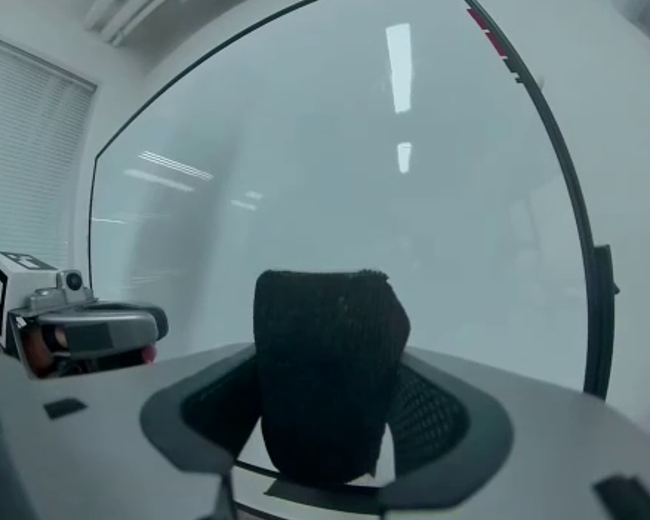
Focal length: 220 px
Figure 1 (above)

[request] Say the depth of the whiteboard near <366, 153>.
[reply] 270mm.
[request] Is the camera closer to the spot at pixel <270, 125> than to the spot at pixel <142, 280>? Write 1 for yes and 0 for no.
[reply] 1
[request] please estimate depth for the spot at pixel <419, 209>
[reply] 253mm.
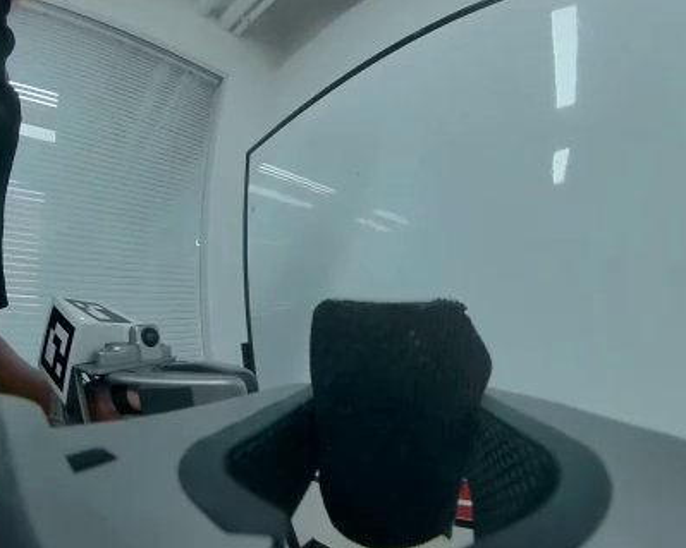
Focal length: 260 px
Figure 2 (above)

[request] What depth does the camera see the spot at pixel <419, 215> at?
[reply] 385mm.
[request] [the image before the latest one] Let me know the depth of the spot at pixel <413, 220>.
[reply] 256mm.
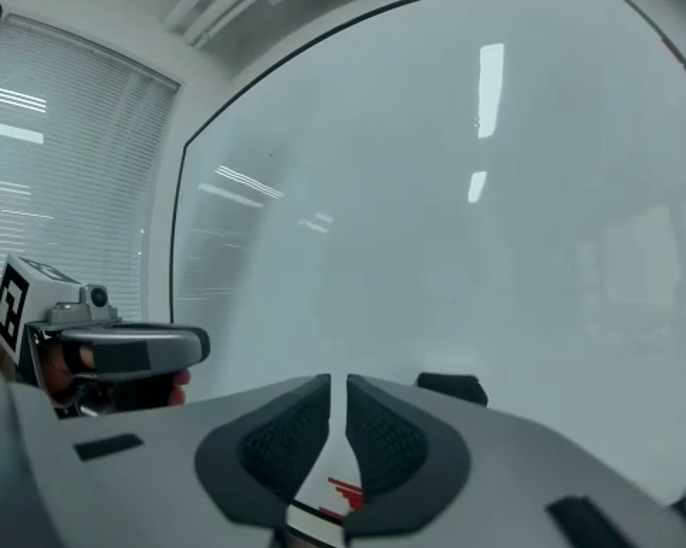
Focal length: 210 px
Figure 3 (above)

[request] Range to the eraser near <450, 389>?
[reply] 170mm.
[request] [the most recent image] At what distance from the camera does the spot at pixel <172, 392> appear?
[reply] 134mm.
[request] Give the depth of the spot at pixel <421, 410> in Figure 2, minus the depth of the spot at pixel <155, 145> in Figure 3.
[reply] -643mm.
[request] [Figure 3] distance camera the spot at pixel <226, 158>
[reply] 410mm.
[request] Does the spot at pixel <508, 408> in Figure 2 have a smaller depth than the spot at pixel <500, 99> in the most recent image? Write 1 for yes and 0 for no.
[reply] 1
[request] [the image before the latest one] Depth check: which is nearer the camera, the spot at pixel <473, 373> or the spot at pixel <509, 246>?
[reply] The spot at pixel <473, 373>.
